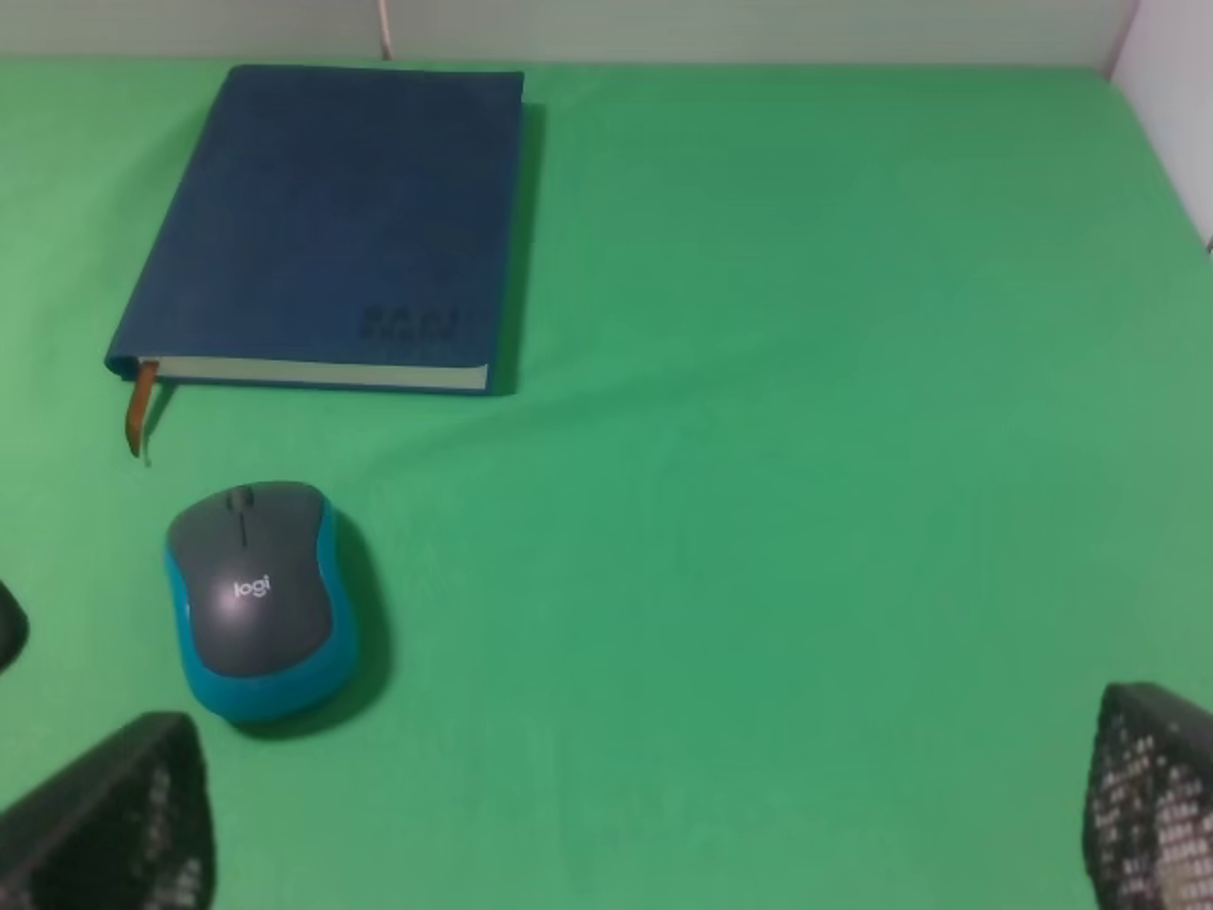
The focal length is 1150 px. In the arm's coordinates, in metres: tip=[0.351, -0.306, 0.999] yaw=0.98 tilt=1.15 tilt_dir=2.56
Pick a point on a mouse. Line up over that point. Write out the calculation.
Mouse: pixel (256, 598)
Where the gripper would land: below the picture
Error right in the picture ≈ -0.112 m
Error up in the picture ≈ 0.165 m
Picture right, in the arm's axes = (cos(yaw), sin(yaw)) = (cos(0.98), sin(0.98)) = (0.557, 0.830)
Picture up, in the arm's axes = (-sin(yaw), cos(yaw)) = (-0.830, 0.557)
Move = error right × picture right + error up × picture up = -0.112 × (0.557, 0.830) + 0.165 × (-0.830, 0.557) = (-0.199, -0.001) m
New position = tip + move = (0.351, -0.306) + (-0.199, -0.001) = (0.152, -0.307) m
Distance to move = √((-0.199)² + (-0.001)²) = 0.199 m
Lined up already (within 0.02 m)? 0.199 ≥ 0.02, so no
